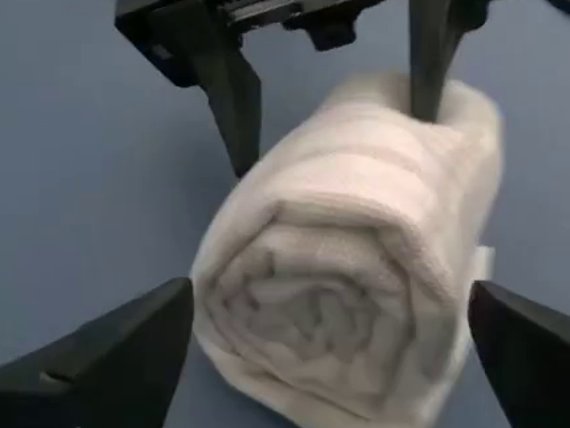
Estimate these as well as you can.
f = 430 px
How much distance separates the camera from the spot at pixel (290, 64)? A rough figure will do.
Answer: Approx. 0.34m.
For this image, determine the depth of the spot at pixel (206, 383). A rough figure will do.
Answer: Approx. 0.15m.
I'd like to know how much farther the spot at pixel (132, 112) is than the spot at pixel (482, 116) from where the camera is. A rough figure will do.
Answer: Approx. 0.10m.
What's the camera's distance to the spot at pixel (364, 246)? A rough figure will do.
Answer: Approx. 0.11m.
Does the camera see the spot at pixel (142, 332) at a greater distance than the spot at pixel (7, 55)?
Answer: Nope.
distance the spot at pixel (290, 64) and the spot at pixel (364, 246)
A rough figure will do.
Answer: Approx. 0.26m.
